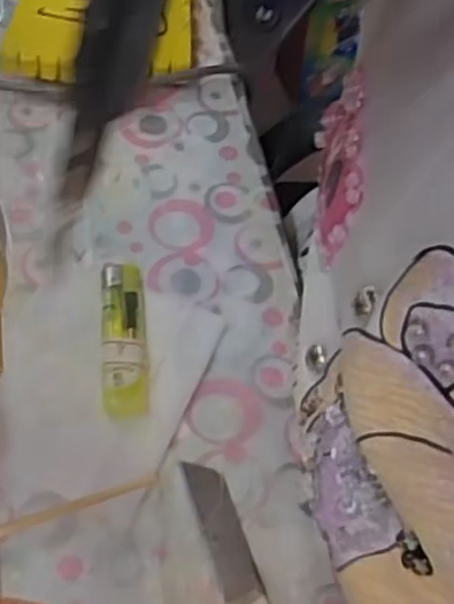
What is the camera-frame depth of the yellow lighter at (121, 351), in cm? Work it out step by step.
Edges: (123, 264), (126, 418)
Real size parallel to the image plane ~ 7.2 cm
Apparent size = sqrt((126 - 123)**2 + (418 - 264)**2) = 154 px
Focal length ~ 790 px
Depth = focal length * real size / apparent size = 790 * 7.2 / 154 = 36.9 cm
